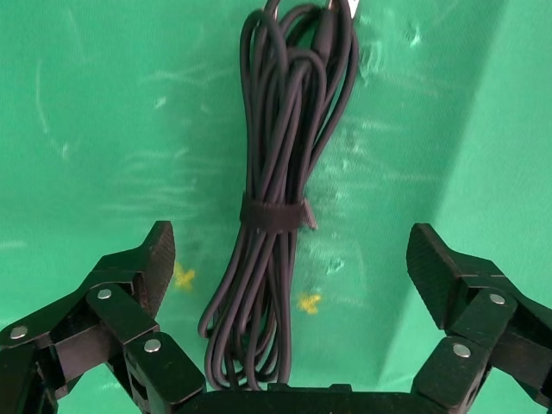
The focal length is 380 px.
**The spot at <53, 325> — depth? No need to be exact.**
9 cm or so.

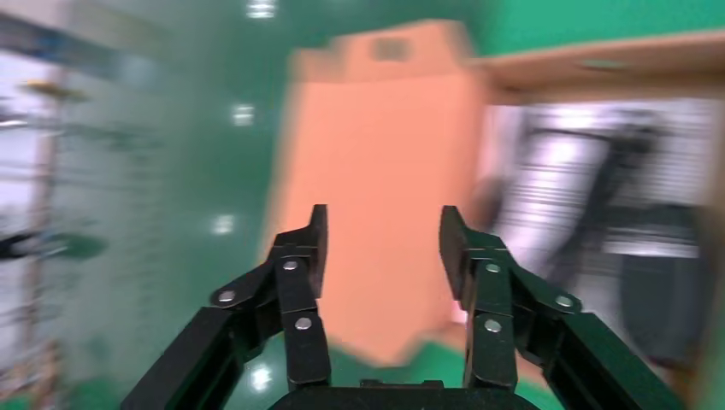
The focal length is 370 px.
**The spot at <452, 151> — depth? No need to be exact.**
32 cm or so.

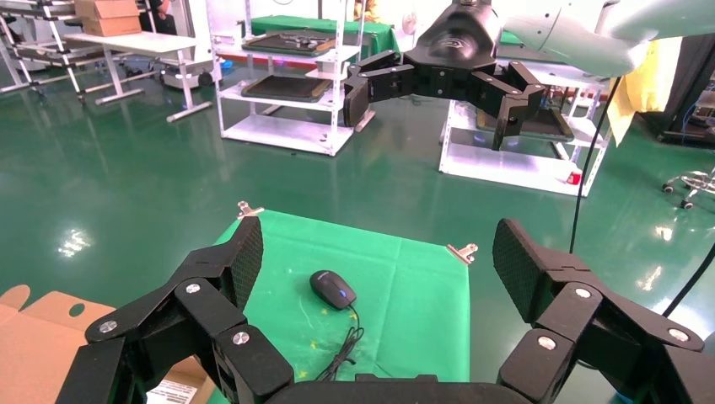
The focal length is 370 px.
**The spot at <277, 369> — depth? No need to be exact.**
8 cm or so.

